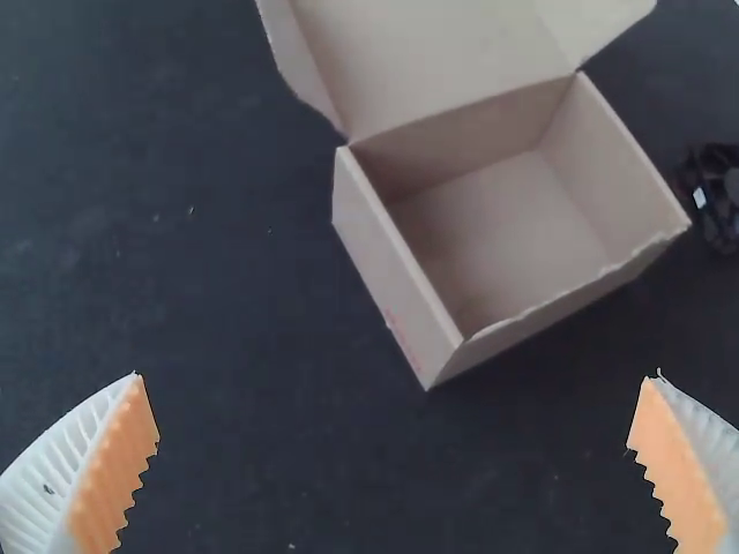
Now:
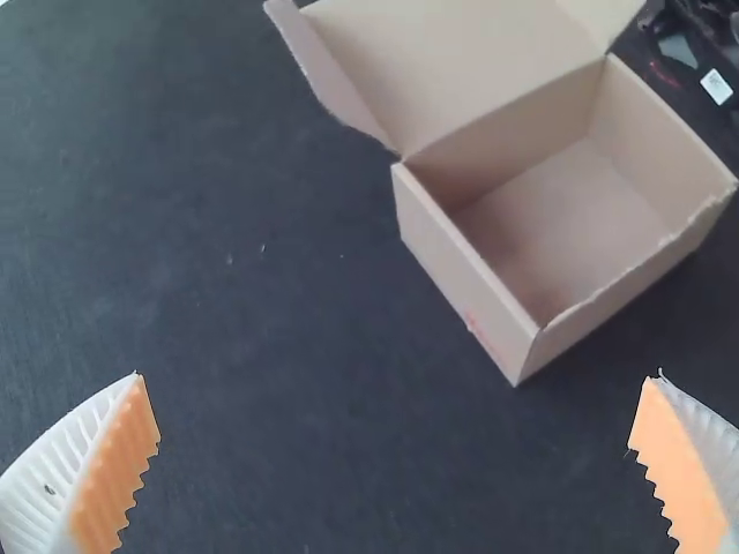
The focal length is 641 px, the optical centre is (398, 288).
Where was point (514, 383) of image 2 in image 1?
[426, 388]
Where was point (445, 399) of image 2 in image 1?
[353, 394]
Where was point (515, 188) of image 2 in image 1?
[456, 189]
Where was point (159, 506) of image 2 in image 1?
hidden
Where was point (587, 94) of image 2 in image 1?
[547, 107]
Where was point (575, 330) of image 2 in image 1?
[498, 345]
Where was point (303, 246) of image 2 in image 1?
[231, 215]
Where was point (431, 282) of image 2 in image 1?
[355, 271]
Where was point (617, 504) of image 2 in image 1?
[516, 526]
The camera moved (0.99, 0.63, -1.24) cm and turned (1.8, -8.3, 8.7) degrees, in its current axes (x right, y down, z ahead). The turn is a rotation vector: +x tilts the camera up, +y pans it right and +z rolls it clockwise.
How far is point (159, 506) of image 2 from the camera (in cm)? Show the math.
Match in image 1: hidden, so can't triangulate
Depth by eye ≈ 36.7 cm
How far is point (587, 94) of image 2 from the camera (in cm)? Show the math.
Match in image 1: (547, 107)
Lens distortion: too large to triangulate
Depth by eye ≈ 41.4 cm
